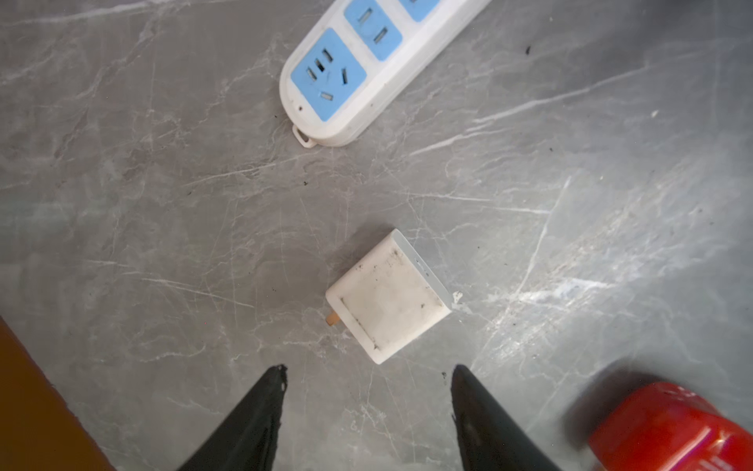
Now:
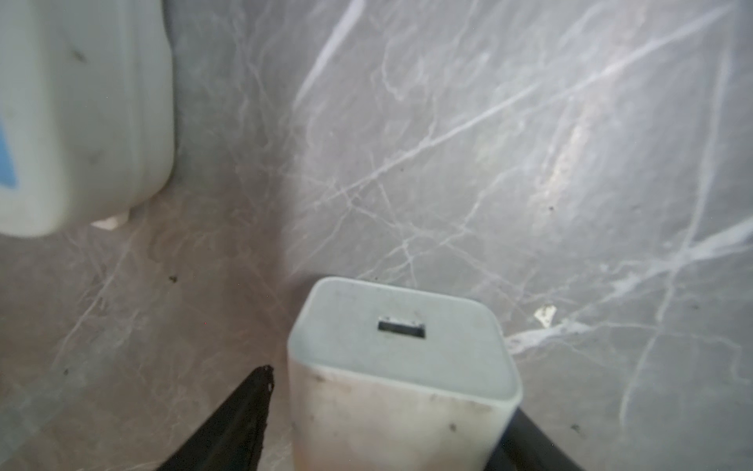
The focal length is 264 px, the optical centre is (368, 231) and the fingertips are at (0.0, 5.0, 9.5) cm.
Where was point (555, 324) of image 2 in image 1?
[459, 303]
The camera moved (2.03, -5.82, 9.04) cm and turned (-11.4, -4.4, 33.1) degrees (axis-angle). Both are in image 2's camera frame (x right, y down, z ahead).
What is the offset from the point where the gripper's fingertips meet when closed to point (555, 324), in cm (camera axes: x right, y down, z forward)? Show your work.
Match in image 1: (459, 303)
Lens distortion: small
Without the rotation = (459, 303) rotated by (11.4, 4.4, -33.1) degrees = (490, 185)
Parallax in y = 185 − 324 = -139 px
Pixels from centre = 185 − 231 = -46 px
Depth = (focal length × move down − pixels from centre × move ahead) / parallax = (264 × (-5.82) − (-46) × 9.04) / (-139) = (-1536.48 − (-415.84)) / (-139) = -1120.64 / (-139) = 8.1 cm
Right of the camera = (x − centre x) × depth / focal length = (555 − 368) × 8.1 / 264 = 5.7 cm
Down from the camera = (y − centre y) × depth / focal length = (324 − 231) × 8.1 / 264 = 2.9 cm
Offset = (right, down, depth) − fingertips = (5.7, 2.9, 8.1) − (0.0, 5.0, 9.5) = (5.7, -2.1, -1.4) cm
Would the fingertips close on that exact spot? no
